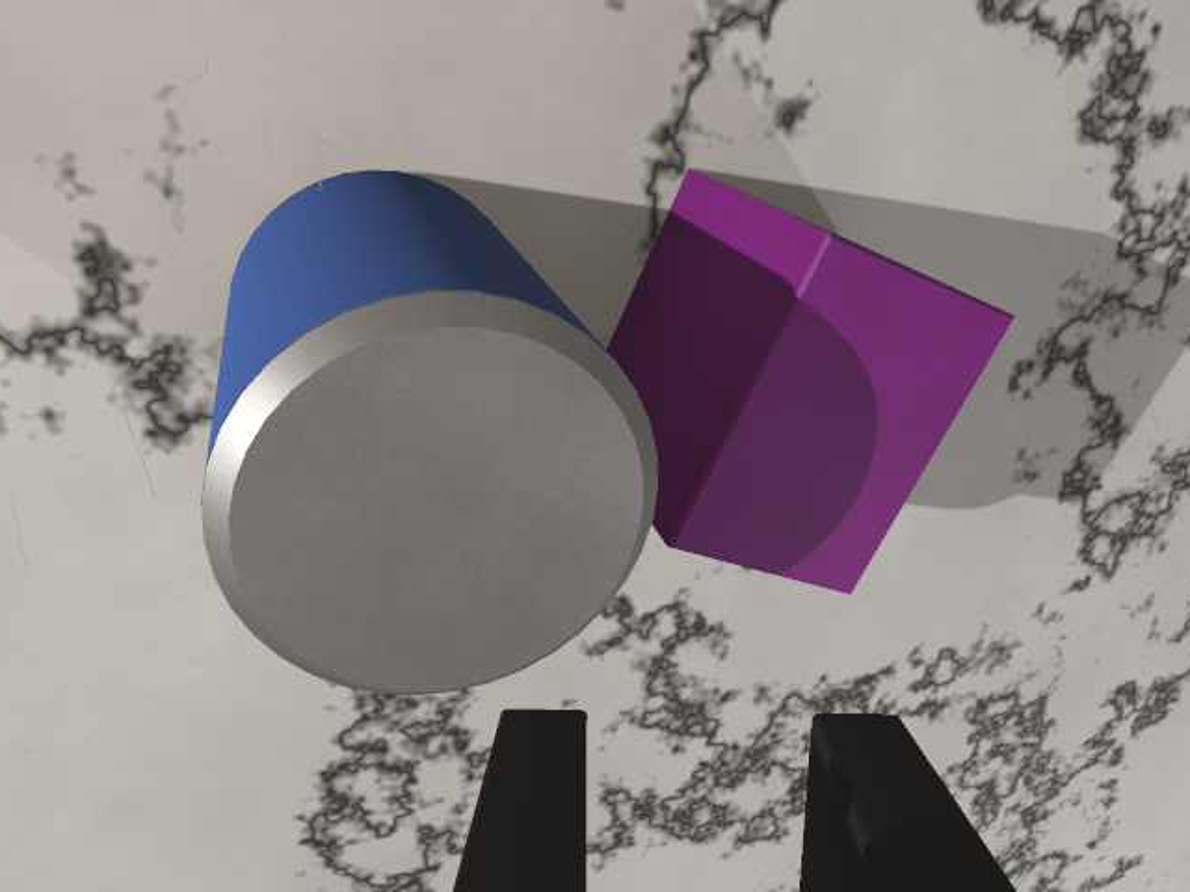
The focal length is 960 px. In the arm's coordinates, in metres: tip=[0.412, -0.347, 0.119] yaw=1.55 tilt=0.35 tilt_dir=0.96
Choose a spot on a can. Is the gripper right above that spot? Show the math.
Can: at (415, 445)
Going straight down, the gripper lands at: (522, 478)
Gap right in the picture ≈ -0.017 m
Gap up in the picture ≈ 0.008 m
Picture right, in the arm's axes = (cos(yaw), sin(yaw)) = (cos(1.55), sin(1.55)) = (0.021, 1.000)
Picture up, in the arm's axes = (-sin(yaw), cos(yaw)) = (-1.000, 0.021)
Move = gap right × picture right + gap up × picture up = -0.017 × (0.021, 1.000) + 0.008 × (-1.000, 0.021) = (-0.008, -0.017) m
Goal = tip + move = (0.412, -0.347) + (-0.008, -0.017) = (0.404, -0.364) m
Distance to move = √((-0.008)² + (-0.017)²) = 0.019 m
Lined up (within 0.02 m)? 0.019 < 0.02, so yes
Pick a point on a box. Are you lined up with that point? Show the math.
Box: at (791, 383)
Going straight down, the gripper lands at: (522, 478)
Gap right in the picture ≈ 0.065 m
Gap up in the picture ≈ -0.006 m (measured parallel to the ground, though from here the point appears above the landing spot)
Picture right, in the arm's axes = (cos(yaw), sin(yaw)) = (cos(1.55), sin(1.55)) = (0.021, 1.000)
Picture up, in the arm's axes = (-sin(yaw), cos(yaw)) = (-1.000, 0.021)
Move = gap right × picture right + gap up × picture up = 0.065 × (0.021, 1.000) + (-0.006) × (-1.000, 0.021) = (0.007, 0.065) m
Goal = tip + move = (0.412, -0.347) + (0.007, 0.065) = (0.419, -0.282) m
Distance to move = √(0.007² + 0.065²) = 0.065 m
Lined up (within 0.02 m)? 0.065 ≥ 0.02, so no
